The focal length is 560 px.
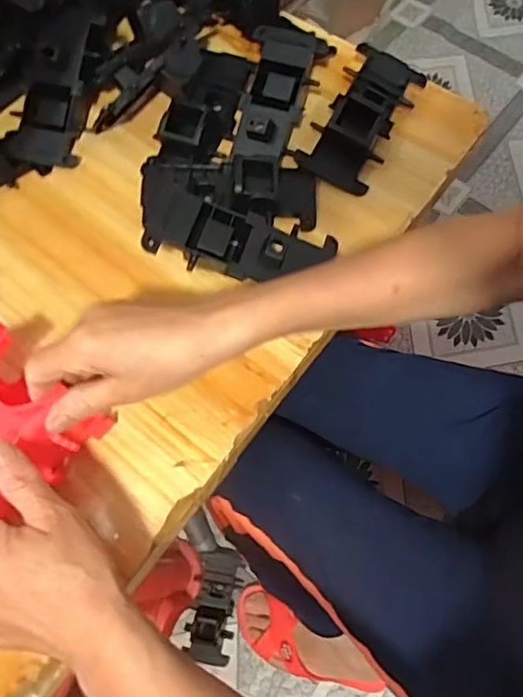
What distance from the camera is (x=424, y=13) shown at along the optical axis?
1.278 m

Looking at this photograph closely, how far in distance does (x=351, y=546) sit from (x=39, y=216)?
1.327ft

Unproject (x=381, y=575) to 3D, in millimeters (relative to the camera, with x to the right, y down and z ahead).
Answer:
(104, 183, 468)

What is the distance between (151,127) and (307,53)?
167 mm

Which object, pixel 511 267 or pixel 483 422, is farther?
pixel 483 422

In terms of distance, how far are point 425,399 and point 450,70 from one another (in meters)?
1.016

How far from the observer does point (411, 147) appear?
1.641ft

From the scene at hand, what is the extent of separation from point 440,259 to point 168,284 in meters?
0.236

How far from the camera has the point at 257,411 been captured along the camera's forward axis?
0.433m

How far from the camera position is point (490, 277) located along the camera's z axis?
13.87 inches

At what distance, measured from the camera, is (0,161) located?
0.526 m

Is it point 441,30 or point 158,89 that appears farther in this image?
point 441,30

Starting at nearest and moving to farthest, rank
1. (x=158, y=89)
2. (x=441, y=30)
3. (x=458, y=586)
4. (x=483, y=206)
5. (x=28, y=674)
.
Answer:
(x=28, y=674) → (x=458, y=586) → (x=158, y=89) → (x=483, y=206) → (x=441, y=30)

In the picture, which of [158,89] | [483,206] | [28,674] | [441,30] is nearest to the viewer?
[28,674]

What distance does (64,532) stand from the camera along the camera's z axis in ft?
1.125

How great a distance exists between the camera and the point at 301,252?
463 mm

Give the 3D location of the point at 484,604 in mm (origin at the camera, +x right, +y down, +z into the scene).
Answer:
(179, 198, 438)

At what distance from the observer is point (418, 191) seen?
48.4 centimetres

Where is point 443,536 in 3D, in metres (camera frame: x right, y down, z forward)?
(0.162, 0.160, 0.485)

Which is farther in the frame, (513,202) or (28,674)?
(513,202)

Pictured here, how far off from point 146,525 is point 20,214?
1.012 feet

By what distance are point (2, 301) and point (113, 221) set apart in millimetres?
113

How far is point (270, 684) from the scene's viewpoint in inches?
33.37
